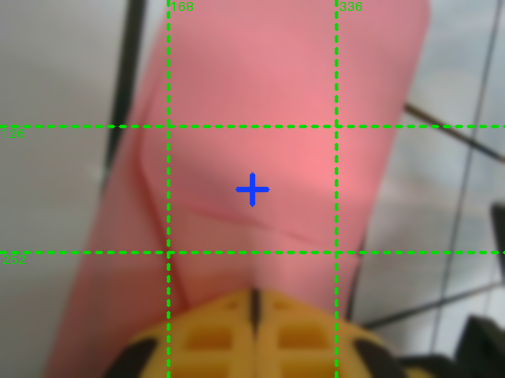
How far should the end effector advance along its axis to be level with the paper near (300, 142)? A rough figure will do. Roughly 1 in ahead of the tips.
